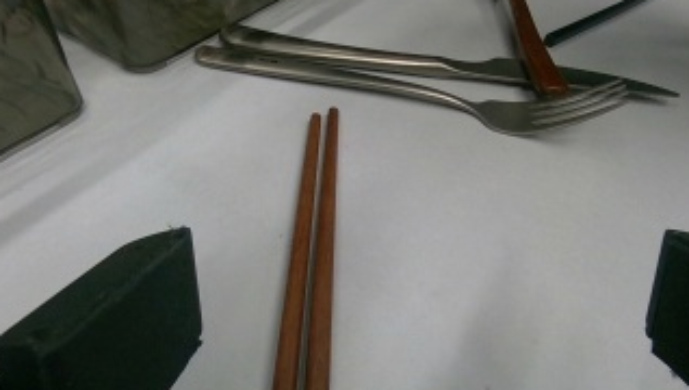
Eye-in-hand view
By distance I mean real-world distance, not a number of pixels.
Operator: Straight-line distance, point [629, 87] to point [414, 79]?
Robot: roughly 11.2 cm
Operator: If you measured from the camera, would point [302, 380] or point [187, 133] be closer?
Robot: point [302, 380]
Operator: Distance of point [72, 98] from the lens?
Robot: roughly 18.7 cm
Operator: How far off is point [497, 250] from whoever took this picture?
Robot: roughly 16.5 cm
Operator: From point [397, 7], how far is point [72, 98]?
Robot: roughly 17.6 cm
Operator: Give the 3D distance separating point [187, 133] and point [497, 250].
Robot: roughly 12.7 cm
